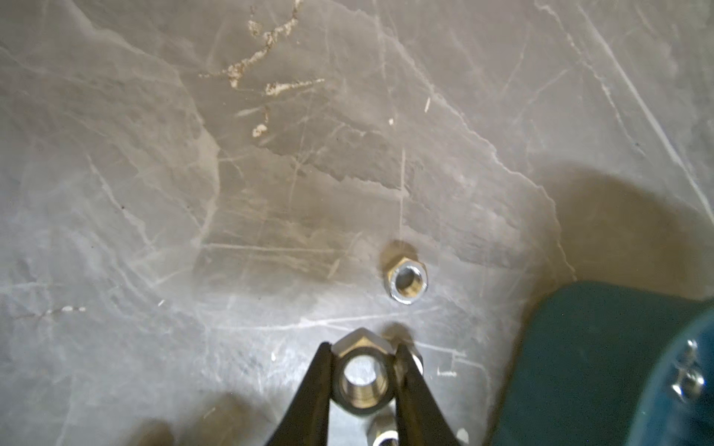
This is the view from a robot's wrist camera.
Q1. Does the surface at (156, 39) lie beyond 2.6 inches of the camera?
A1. Yes

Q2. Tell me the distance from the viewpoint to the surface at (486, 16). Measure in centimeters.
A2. ~14.2 centimeters

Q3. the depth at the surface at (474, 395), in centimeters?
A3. ~15.1 centimeters

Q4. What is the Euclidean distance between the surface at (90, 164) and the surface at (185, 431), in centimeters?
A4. ~12.9 centimeters

